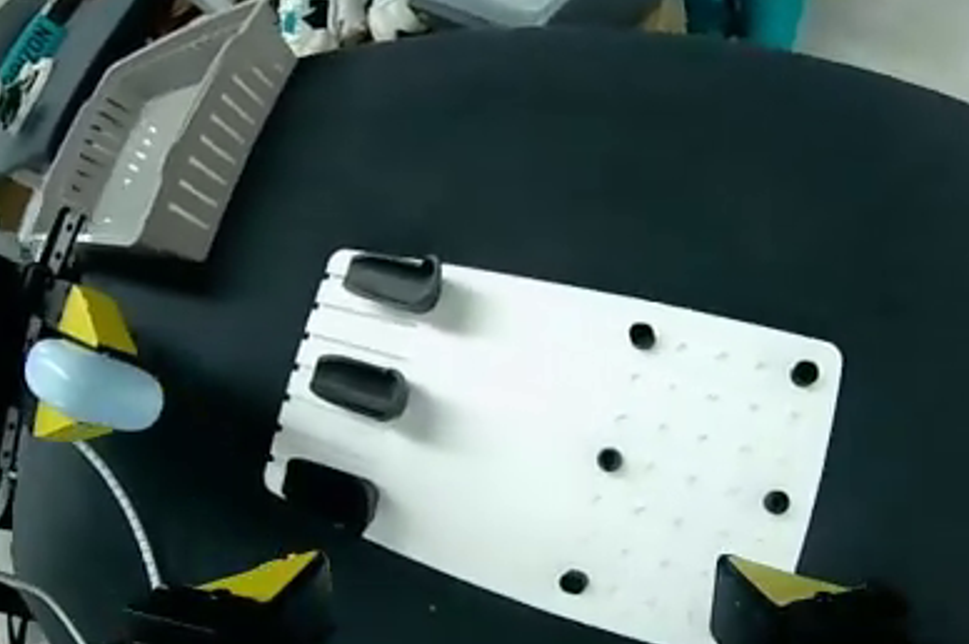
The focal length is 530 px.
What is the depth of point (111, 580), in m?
0.346
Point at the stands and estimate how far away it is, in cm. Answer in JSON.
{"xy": [358, 388], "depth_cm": 25.4}
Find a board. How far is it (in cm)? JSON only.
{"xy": [465, 380], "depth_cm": 27.2}
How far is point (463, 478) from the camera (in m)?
0.262
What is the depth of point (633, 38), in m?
0.298
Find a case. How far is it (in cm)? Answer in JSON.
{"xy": [96, 383], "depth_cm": 12.4}
